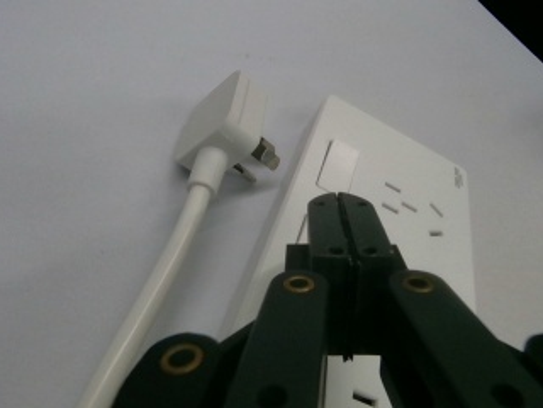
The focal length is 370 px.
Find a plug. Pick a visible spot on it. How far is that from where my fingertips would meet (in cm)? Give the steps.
Where the fingertips would meet: at (330, 228), depth ≈ 11.4 cm
Plug: at (223, 133), depth ≈ 13.0 cm
Ahead = object depth − fingertip depth = 13.0 − 11.4 = 1.6 cm
Right of the fingertips ≈ -3.6 cm
Down from the fingertips ≈ -3.2 cm
Total distance = √(ahead² + right² + down²) = √(1.6² + (-3.6)² + (-3.2)²) = 5.1 cm
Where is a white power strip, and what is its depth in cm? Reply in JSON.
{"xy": [362, 160], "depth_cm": 16.2}
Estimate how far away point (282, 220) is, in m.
0.127
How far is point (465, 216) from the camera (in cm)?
17.1
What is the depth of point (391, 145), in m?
0.178
